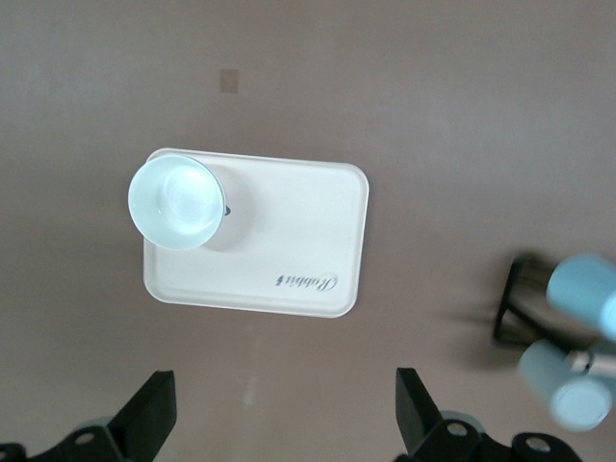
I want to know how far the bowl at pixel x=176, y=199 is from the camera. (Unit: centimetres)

50.4 cm.

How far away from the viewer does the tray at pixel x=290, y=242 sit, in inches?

21.0 in.

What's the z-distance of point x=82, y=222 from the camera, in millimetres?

531 mm.

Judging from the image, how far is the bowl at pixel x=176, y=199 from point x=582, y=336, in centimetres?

62.7 cm.

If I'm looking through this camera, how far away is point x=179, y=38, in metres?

0.479 m.

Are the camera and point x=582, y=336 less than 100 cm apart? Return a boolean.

True

